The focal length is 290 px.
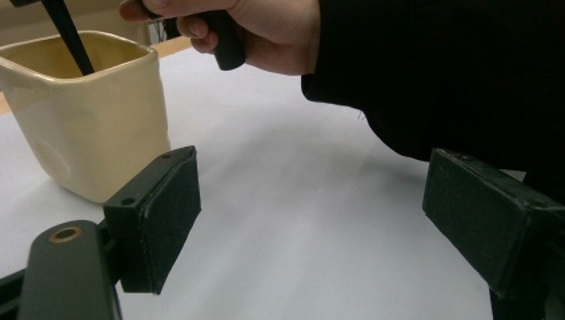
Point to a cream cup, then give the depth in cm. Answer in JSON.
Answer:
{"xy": [87, 120], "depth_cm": 18.7}

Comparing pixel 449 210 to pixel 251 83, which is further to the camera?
pixel 251 83

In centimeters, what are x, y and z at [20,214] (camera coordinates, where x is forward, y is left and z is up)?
(22.6, 20.6, -4.2)

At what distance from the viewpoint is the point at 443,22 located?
198 mm

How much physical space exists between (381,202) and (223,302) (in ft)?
0.56

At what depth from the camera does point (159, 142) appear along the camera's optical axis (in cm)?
25.2

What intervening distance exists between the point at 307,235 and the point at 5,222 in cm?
23.3

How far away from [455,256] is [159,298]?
23.1cm

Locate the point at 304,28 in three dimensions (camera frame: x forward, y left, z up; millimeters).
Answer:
(211, -16, 96)

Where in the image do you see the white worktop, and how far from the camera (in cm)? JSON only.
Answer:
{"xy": [300, 200], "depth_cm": 27.1}

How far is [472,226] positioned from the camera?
0.08 meters

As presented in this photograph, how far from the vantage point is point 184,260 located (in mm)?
211

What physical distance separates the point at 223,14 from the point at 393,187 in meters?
0.23

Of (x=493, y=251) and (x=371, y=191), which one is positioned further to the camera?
(x=371, y=191)

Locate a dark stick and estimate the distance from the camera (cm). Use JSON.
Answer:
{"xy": [69, 36], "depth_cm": 20.1}

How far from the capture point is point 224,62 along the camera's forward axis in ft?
0.80

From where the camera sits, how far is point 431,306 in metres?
0.20

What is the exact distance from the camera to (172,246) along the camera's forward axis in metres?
0.08

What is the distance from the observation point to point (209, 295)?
194mm

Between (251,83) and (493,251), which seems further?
(251,83)
